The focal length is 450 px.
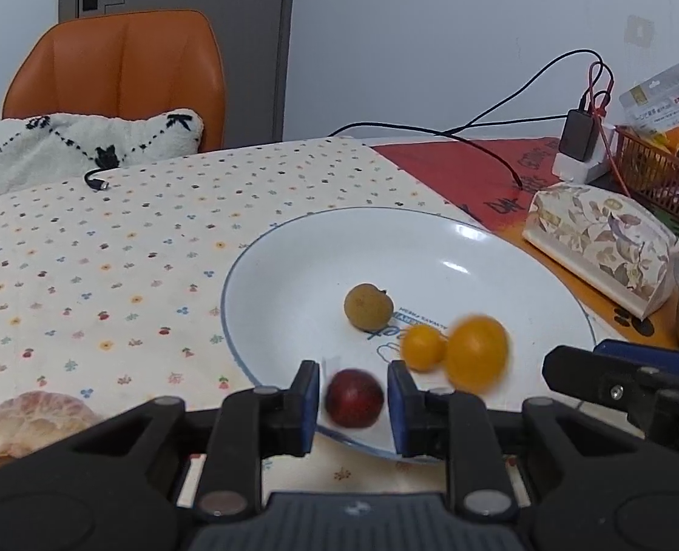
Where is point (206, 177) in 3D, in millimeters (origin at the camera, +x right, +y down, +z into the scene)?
(-138, -101, 445)

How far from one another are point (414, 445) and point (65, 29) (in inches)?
40.14

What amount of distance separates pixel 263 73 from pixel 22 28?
99.2 cm

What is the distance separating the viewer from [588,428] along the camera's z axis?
0.079 meters

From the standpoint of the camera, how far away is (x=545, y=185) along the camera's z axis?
54.0 centimetres

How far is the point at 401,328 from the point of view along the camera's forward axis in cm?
27.4

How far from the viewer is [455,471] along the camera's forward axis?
70mm

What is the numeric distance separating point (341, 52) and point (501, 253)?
4.262 feet

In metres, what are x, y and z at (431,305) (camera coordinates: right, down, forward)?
(0.061, 0.020, 0.294)

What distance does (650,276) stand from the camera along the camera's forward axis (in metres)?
0.289

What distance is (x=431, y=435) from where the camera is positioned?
0.331ft

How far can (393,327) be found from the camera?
0.897 ft

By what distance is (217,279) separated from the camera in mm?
307

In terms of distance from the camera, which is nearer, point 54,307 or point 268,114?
point 54,307

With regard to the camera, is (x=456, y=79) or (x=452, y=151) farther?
(x=456, y=79)

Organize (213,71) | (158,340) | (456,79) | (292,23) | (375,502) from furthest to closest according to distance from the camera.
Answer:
(292,23)
(456,79)
(213,71)
(158,340)
(375,502)

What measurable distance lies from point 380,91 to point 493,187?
88.4 cm

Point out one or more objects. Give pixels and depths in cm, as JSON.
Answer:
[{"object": "red fruit", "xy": [354, 397], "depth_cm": 14.1}, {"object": "floral tissue box", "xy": [601, 245], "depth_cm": 32.6}, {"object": "white plate", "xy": [301, 278], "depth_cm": 28.5}, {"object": "pomelo segment", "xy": [19, 427], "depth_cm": 16.2}, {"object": "red basket", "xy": [665, 175], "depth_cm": 52.7}, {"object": "brown longan", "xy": [369, 307], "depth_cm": 25.8}]
